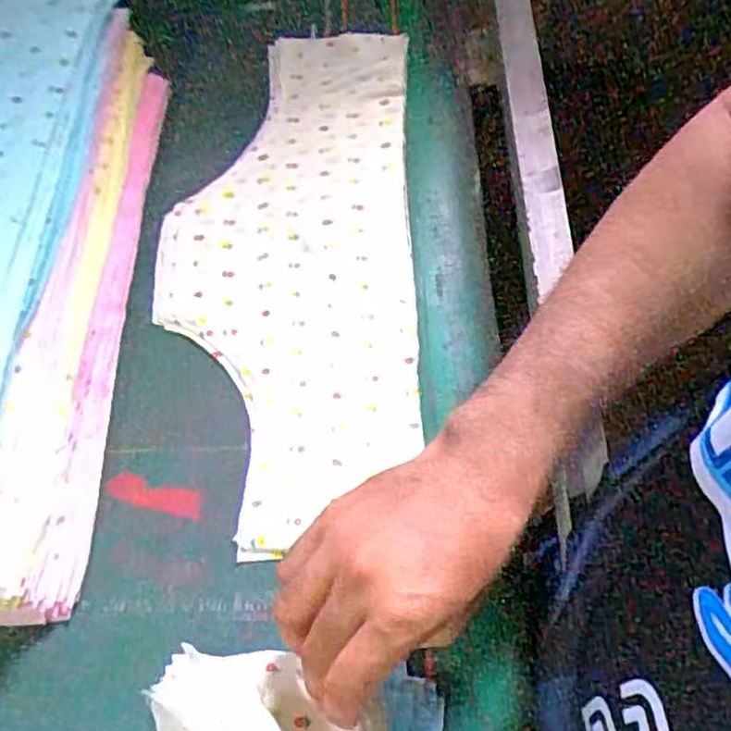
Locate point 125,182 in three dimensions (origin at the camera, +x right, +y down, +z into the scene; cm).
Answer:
(-19.7, -15.0, 60.0)

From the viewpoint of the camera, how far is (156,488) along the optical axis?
1.668ft

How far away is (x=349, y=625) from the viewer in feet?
1.076

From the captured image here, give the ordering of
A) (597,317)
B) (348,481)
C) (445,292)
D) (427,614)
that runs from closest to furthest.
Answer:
(427,614)
(597,317)
(348,481)
(445,292)

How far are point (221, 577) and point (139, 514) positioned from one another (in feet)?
0.257

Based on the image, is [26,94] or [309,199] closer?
[26,94]

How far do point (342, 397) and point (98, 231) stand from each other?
0.747 ft

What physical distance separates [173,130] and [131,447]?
336 mm

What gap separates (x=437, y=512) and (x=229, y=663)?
0.530ft

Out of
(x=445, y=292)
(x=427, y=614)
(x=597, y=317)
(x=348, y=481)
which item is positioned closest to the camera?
(x=427, y=614)

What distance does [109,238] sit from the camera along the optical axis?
567mm

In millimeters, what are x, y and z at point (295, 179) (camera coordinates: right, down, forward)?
(-59, -158, 619)

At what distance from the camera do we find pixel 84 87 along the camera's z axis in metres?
0.562

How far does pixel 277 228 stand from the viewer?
23.28 inches

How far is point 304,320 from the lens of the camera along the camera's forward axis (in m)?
0.546

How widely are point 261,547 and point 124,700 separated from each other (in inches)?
4.75

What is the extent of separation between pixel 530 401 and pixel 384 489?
0.086 m

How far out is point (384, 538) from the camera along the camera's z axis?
1.098 feet

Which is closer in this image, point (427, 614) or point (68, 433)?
point (427, 614)

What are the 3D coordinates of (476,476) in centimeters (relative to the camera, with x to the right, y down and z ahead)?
(5.4, 5.4, 35.6)

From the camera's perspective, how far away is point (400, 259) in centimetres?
56.3

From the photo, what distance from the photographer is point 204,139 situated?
69.3 cm

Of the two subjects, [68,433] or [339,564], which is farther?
[68,433]
